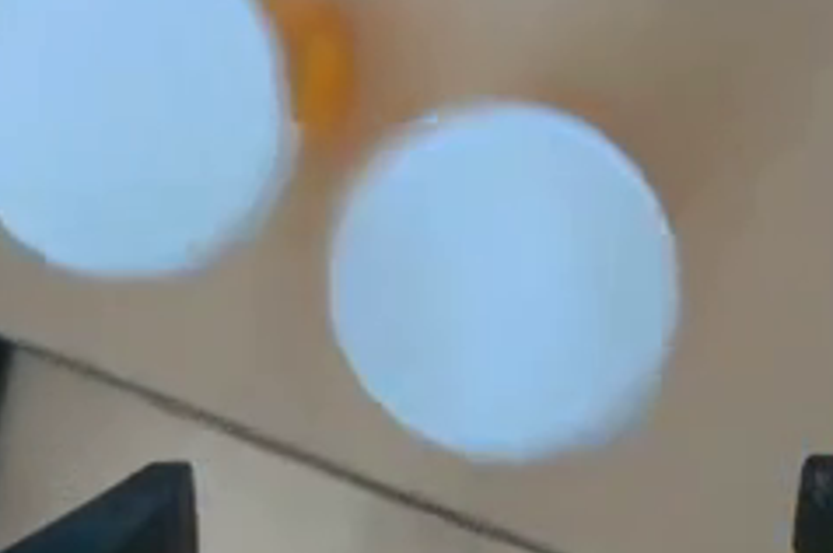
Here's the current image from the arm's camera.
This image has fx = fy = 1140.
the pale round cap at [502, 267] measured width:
1.7 inches
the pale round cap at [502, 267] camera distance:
5.6 inches
